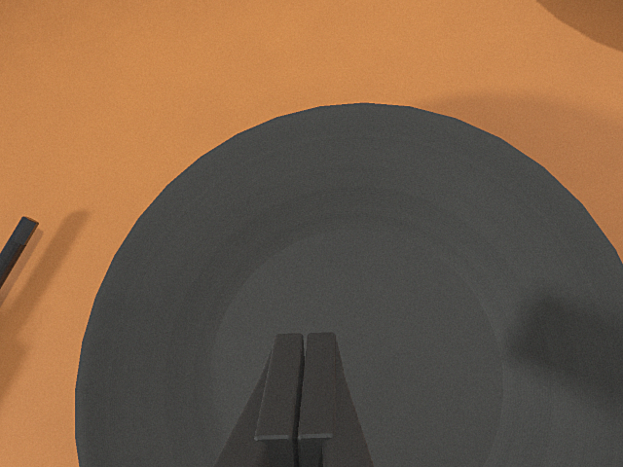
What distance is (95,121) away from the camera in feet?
0.76

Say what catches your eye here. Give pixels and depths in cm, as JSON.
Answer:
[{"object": "plate", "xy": [406, 285], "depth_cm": 17.1}]

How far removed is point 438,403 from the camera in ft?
0.53

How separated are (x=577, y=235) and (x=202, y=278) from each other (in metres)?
0.12

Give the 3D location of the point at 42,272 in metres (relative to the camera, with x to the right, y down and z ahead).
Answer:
(-0.107, 0.016, 0.220)

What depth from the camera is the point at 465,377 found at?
15.9cm

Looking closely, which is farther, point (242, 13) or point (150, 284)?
point (242, 13)

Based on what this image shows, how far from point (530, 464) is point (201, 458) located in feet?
0.33

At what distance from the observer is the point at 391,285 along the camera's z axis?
0.17 metres

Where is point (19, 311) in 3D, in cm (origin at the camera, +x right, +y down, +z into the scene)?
(-11.5, 3.1, 21.9)

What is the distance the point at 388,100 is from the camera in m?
0.19

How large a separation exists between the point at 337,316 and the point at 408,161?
5.5 centimetres

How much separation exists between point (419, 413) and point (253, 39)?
154 mm

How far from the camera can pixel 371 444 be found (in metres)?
0.16

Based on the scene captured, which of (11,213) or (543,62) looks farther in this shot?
(11,213)

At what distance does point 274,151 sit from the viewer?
18.0cm

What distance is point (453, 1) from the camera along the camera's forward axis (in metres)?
0.19
